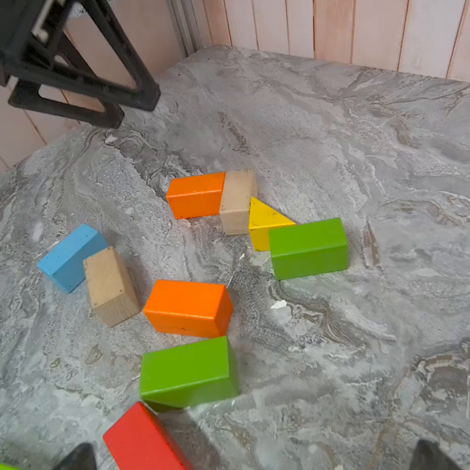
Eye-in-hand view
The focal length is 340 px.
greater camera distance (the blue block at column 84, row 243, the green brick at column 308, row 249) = blue block
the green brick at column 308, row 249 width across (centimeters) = 3.9
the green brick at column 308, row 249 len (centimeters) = 6.0
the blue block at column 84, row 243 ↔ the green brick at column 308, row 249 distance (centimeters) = 21.0
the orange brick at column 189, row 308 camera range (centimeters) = 25.1
